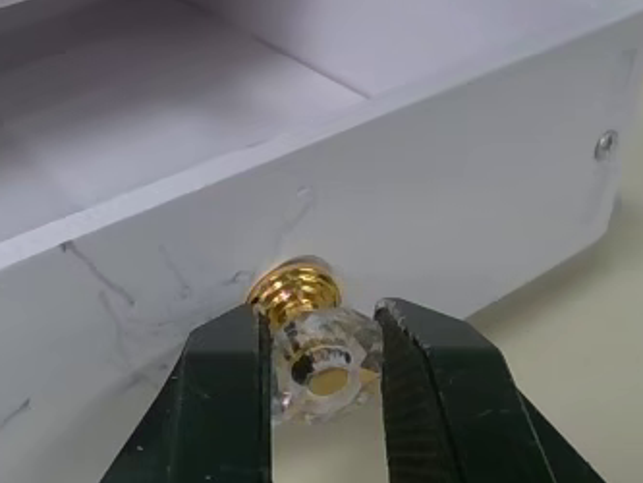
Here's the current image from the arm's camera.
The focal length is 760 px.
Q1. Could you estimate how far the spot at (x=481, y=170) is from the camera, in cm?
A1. Approx. 11.5 cm.

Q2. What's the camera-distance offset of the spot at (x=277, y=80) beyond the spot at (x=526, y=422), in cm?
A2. Approx. 14.3 cm.

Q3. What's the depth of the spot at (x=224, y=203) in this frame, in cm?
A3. Approx. 9.1 cm.

